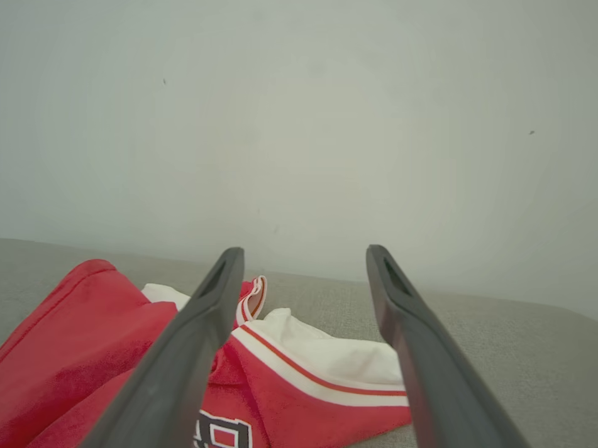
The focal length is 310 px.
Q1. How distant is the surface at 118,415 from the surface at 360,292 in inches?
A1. 13.8

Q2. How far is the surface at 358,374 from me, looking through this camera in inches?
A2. 8.6

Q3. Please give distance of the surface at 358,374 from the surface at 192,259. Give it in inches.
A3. 19.0

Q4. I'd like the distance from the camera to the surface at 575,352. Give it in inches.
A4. 11.1

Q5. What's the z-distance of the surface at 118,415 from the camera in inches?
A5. 2.2

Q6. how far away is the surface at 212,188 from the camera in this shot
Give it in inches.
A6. 22.2

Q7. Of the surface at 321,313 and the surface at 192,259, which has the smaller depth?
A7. surface at 321,313

